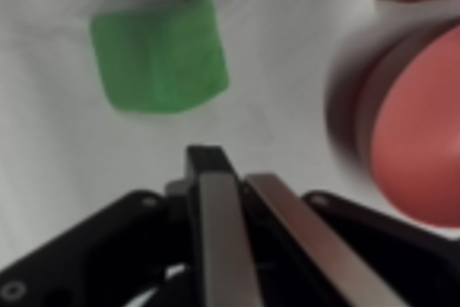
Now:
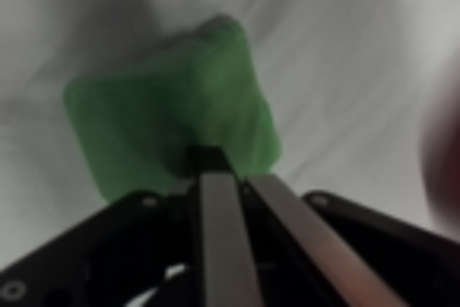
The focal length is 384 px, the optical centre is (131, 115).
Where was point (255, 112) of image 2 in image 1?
[211, 52]
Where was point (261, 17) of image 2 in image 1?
out of view
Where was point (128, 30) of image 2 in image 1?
out of view
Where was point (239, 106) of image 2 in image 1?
[200, 45]
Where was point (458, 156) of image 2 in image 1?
[351, 105]
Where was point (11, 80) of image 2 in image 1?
[56, 13]
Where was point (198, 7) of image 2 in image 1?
out of view
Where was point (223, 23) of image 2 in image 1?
out of view
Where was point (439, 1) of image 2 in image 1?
out of view
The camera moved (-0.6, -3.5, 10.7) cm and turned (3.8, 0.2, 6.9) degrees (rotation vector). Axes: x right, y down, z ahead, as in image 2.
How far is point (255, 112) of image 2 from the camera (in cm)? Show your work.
Same point in image 1: (211, 52)
Lens distortion: small
With the camera's turn undone = (211, 52) rotated by (-3.8, -0.2, -6.9) degrees = (202, 69)
Disparity in x = 202 - 255 = -53 px
Pixels from centre = 202 - 131 = 71 px
Depth = (focal length · move right - pixels from centre · move ahead) / disparity = (384 · (-0.6) - 71 · 10.7) / (-53) = (-230.4 - 759.7) / (-53) = -990.1 / (-53) = 18.7 cm
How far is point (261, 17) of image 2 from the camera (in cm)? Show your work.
Same point in image 1: out of view, so can't triangulate
Estimated depth ≈ 19.7 cm
